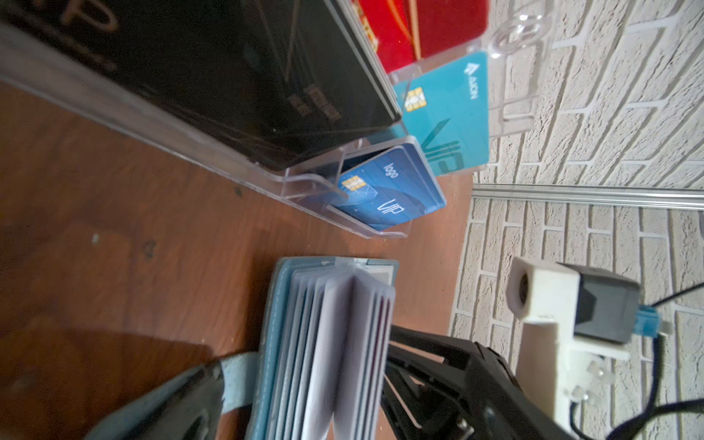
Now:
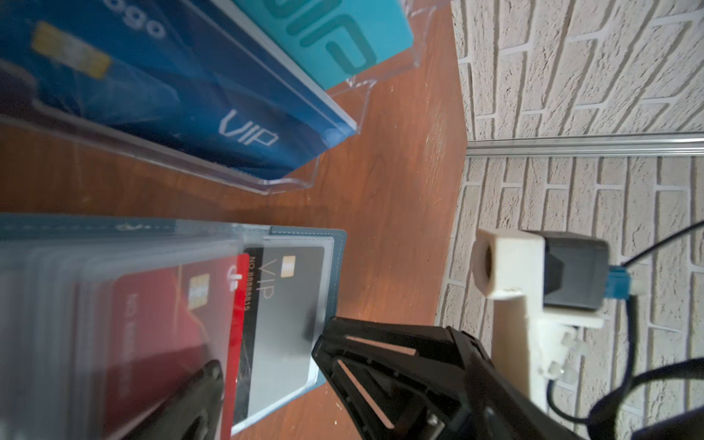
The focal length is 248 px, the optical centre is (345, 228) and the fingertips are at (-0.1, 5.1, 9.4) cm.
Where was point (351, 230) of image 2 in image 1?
[401, 261]
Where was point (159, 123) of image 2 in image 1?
[355, 205]
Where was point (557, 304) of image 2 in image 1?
[586, 334]
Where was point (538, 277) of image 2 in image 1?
[570, 307]
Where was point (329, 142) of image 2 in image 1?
[427, 211]
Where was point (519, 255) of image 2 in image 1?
[554, 286]
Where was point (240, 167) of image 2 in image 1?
[369, 224]
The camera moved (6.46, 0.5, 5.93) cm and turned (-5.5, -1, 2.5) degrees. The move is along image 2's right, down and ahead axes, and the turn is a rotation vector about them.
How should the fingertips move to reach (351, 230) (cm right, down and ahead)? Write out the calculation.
Match in image 1: (401, 261)
Lens distortion: small
With the camera's turn undone = (401, 261) rotated by (5.5, 1, -2.5) degrees = (406, 235)
Disparity in x = 406 - 351 = 55 px
Pixels from centre = 406 - 345 = 61 px
Depth = (focal length * move right - pixels from centre * move ahead) / disparity = (248 * 6.46 - 61 * 5.93) / 55 = (1602.08 - 361.73) / 55 = 1240.35 / 55 = 22.6 cm
Right of the camera = (x - centre x) * depth / focal length = (351 - 345) * 22.6 / 248 = 0.5 cm
Down from the camera = (y - centre y) * depth / focal length = (230 - 228) * 22.6 / 248 = 0.2 cm
Offset = (right, down, depth) - fingertips = (0.5, 0.2, 22.6) - (-0.1, 5.1, 9.4) = (0.6, -4.9, 13.2) cm
Between the fingers? no
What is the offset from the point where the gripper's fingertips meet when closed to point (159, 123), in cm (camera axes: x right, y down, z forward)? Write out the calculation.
Match in image 1: (355, 205)
Lens distortion: small
With the camera's turn undone = (355, 205) rotated by (5.5, 1, -2.5) degrees = (358, 180)
Disparity in x = 358 - 159 = 199 px
Pixels from centre = 358 - 345 = 13 px
Depth = (focal length * move right - pixels from centre * move ahead) / disparity = (248 * 6.46 - 13 * 5.93) / 199 = (1602.08 - 77.09) / 199 = 1524.99 / 199 = 7.7 cm
Right of the camera = (x - centre x) * depth / focal length = (159 - 345) * 7.7 / 248 = -5.8 cm
Down from the camera = (y - centre y) * depth / focal length = (123 - 228) * 7.7 / 248 = -3.3 cm
Offset = (right, down, depth) - fingertips = (-5.8, -3.3, 7.7) - (-0.1, 5.1, 9.4) = (-5.7, -8.4, -1.7) cm
Between the fingers? no
